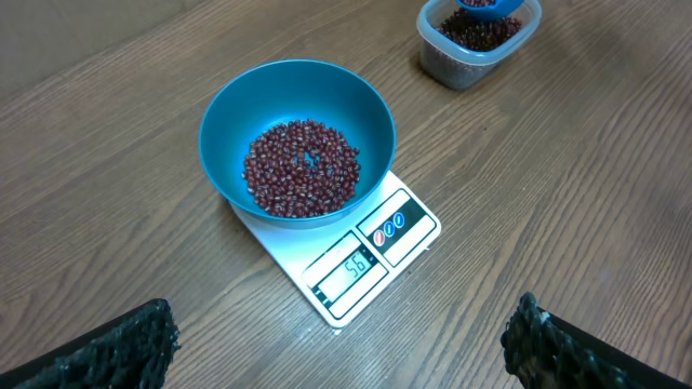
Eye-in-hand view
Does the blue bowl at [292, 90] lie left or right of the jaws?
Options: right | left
left
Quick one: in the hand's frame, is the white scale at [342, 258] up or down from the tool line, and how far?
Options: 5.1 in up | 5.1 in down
5.1 in down
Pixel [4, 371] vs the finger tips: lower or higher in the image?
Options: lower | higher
lower
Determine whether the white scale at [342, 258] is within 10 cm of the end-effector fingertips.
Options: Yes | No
No
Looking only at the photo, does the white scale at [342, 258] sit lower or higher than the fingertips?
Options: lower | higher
higher
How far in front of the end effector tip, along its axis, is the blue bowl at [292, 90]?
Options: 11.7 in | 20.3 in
11.7 in
